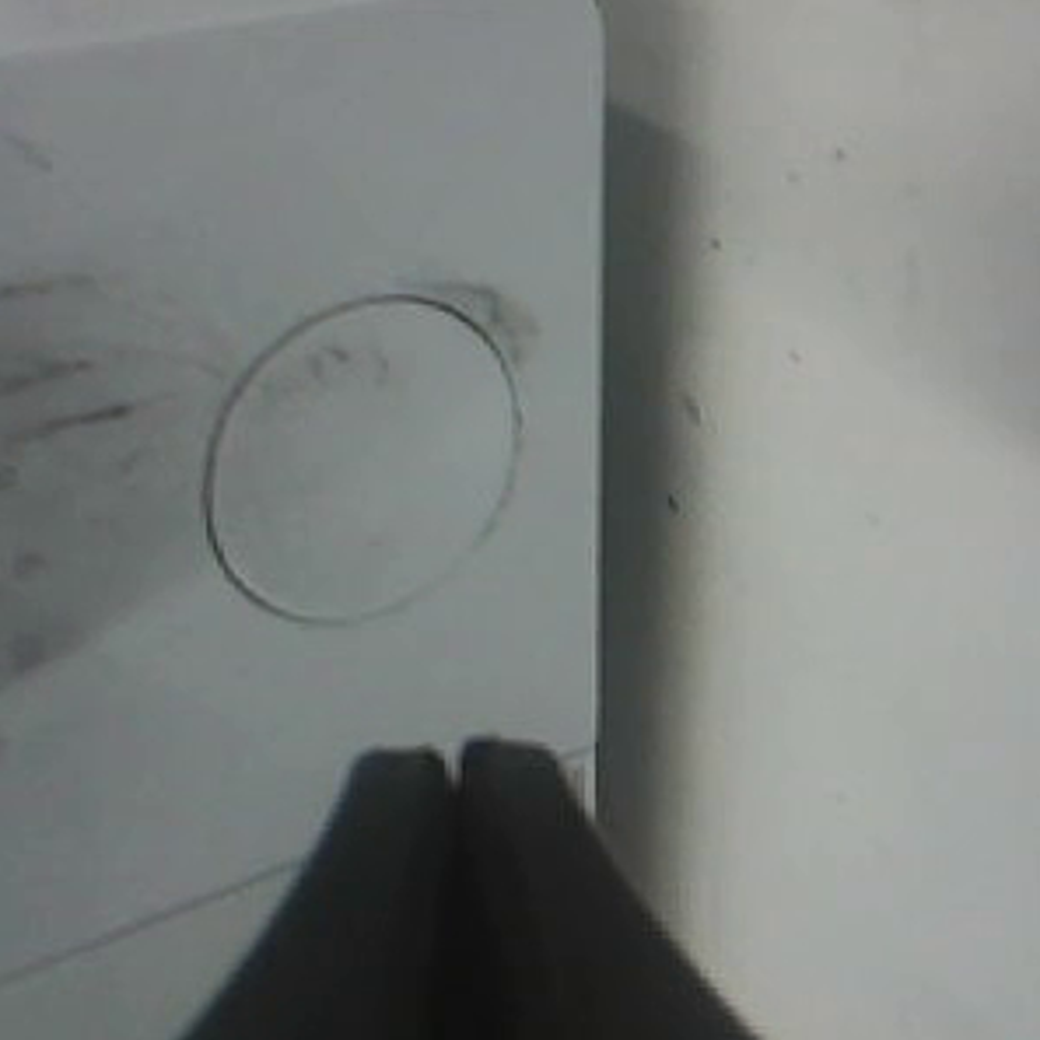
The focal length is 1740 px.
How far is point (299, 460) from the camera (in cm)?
17.2
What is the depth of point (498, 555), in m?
0.189
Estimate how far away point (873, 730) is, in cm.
18.9
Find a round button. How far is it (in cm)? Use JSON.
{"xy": [365, 449], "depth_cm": 17.5}
